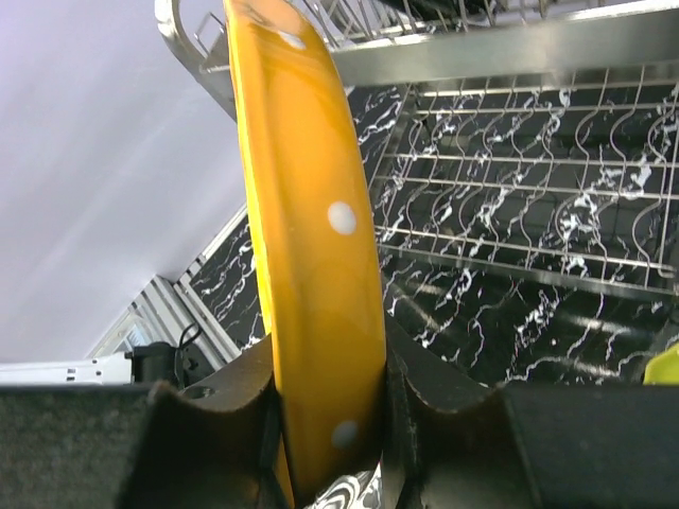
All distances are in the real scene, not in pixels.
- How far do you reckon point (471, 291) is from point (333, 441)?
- That's roughly 478 millimetres.
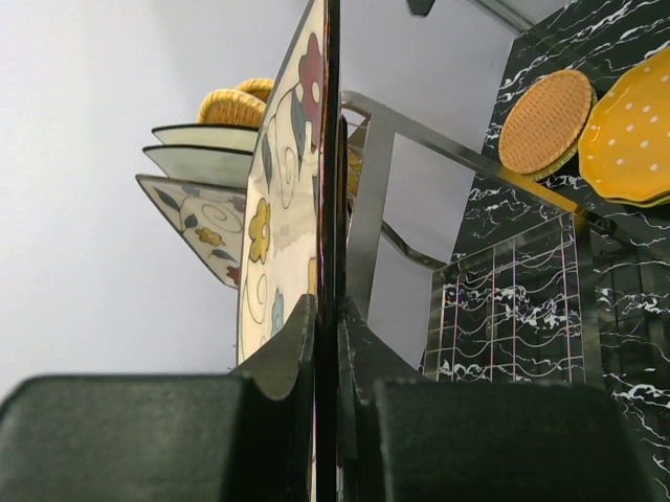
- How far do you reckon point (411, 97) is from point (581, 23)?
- That's roughly 316 millimetres.
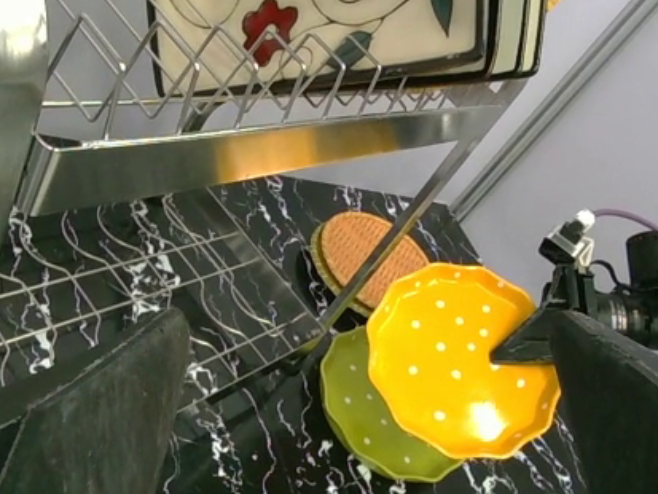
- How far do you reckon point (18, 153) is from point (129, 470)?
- That's roughly 116 millimetres.
